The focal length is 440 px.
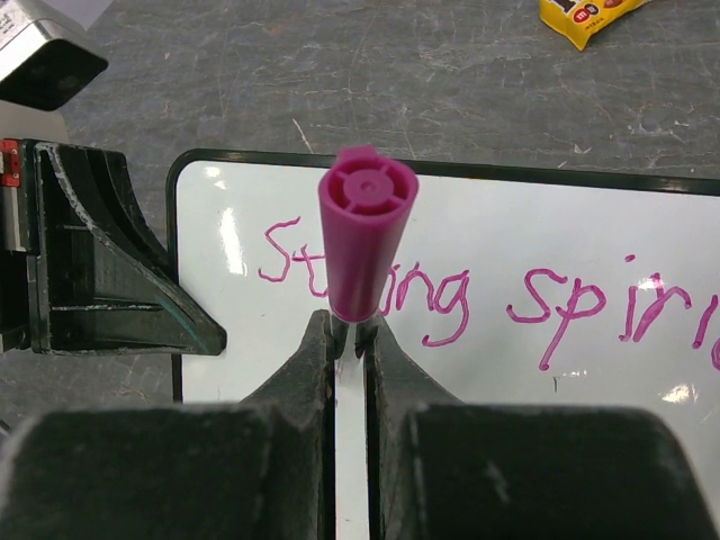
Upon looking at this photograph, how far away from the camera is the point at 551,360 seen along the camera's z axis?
175mm

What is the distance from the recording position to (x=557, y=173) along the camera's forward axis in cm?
16.3

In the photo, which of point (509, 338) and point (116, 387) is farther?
point (116, 387)

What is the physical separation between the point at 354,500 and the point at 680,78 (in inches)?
15.07

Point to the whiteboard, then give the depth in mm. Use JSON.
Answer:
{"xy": [563, 236], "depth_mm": 166}

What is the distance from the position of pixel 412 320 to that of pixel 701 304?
106mm

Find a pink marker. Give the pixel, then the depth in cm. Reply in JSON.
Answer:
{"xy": [362, 236], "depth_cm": 6.3}

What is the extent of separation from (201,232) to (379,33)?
0.315 m

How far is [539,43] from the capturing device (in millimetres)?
380

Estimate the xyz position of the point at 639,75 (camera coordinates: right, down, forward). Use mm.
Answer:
(223, -154, 345)

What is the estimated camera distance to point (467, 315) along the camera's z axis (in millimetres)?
183

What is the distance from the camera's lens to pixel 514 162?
1.104ft

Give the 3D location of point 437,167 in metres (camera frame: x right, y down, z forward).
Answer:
(0.032, -0.042, 0.176)

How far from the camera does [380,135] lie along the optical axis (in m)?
0.375

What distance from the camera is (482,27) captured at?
1.318ft

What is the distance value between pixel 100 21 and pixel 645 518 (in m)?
0.700

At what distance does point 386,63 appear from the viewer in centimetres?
40.9

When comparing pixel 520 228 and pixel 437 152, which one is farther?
pixel 437 152

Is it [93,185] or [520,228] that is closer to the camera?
[520,228]
